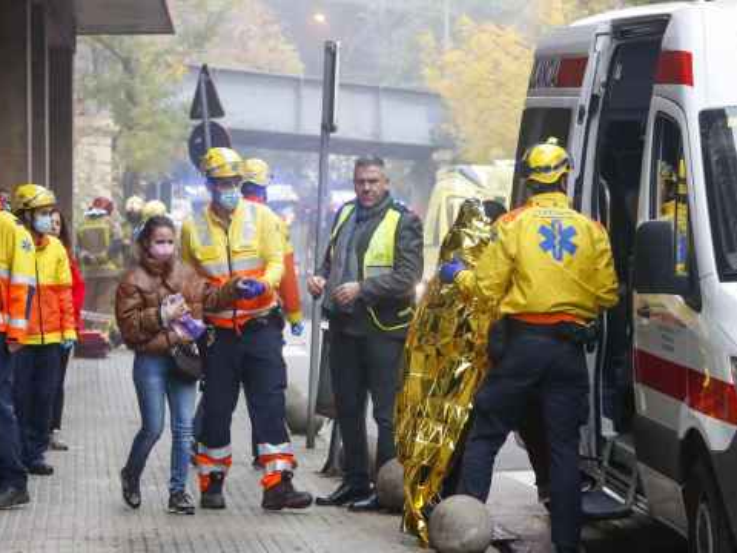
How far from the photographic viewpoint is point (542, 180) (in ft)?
31.1

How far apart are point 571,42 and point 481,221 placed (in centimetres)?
127

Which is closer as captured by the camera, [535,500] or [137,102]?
[535,500]

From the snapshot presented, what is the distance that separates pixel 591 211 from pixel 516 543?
5.92ft

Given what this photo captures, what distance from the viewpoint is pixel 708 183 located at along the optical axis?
8.63 metres

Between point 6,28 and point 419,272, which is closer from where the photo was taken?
point 419,272

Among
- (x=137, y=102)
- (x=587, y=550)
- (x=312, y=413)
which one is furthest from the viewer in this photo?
(x=137, y=102)

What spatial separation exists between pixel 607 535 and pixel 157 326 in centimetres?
275

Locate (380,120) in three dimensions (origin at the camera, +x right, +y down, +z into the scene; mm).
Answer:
(398, -5388, 68521)

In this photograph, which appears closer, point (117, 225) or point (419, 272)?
point (419, 272)

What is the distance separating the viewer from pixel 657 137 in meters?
9.41

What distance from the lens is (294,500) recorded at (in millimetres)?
11236

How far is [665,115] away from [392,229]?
2533mm

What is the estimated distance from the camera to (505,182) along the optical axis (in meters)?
34.1

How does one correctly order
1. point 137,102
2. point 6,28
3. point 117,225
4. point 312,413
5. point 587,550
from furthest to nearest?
1. point 137,102
2. point 117,225
3. point 6,28
4. point 312,413
5. point 587,550

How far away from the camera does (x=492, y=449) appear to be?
9.70 m

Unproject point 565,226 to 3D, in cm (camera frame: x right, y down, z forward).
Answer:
(93, -23, 933)

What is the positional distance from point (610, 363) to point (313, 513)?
1954 millimetres

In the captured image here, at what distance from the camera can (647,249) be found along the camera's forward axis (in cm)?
842

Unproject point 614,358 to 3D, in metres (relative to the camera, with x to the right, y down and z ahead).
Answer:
(1.32, 0.44, 10.64)

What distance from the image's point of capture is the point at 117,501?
1174 centimetres

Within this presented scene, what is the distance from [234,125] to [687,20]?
56.7 m

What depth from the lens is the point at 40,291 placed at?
42.0 feet
